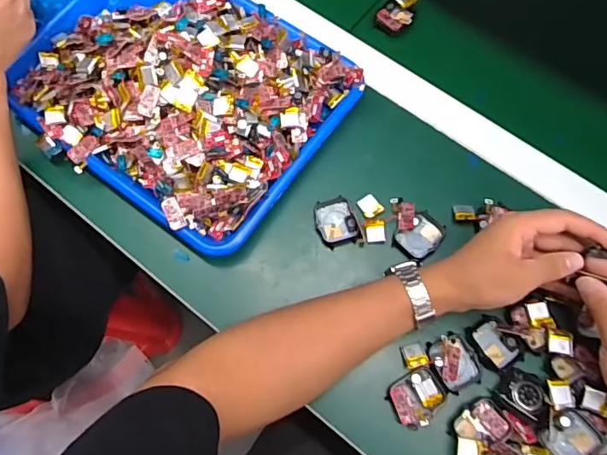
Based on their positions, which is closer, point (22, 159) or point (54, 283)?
point (22, 159)

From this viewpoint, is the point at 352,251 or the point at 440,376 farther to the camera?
the point at 352,251

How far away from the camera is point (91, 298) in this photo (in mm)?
690

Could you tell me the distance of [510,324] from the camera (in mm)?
435

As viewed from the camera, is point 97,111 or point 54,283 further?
point 54,283

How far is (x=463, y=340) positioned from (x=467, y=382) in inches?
1.40

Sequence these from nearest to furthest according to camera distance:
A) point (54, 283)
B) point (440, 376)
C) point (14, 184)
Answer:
1. point (440, 376)
2. point (14, 184)
3. point (54, 283)

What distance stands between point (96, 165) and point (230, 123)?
136mm

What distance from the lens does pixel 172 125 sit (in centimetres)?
45.7

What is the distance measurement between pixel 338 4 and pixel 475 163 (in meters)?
0.243

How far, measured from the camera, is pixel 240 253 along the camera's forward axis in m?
0.470

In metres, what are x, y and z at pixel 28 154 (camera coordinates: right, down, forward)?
(-0.288, -0.077, 0.504)

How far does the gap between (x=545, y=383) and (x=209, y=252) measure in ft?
1.036

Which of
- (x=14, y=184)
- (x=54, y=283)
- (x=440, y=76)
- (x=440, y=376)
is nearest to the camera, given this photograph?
(x=440, y=376)

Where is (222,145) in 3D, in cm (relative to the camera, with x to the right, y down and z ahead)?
(-8.0, -8.1, 47.3)

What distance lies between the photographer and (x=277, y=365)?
1.225ft

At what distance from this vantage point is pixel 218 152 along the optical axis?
0.473 metres

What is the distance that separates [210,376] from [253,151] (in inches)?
8.73

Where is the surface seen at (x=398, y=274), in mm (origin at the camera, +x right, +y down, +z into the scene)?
(80, 40, 411)

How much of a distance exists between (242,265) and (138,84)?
20.1 centimetres

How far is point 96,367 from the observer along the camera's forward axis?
94.8cm

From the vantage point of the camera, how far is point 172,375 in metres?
0.365

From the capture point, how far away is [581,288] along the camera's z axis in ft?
1.271
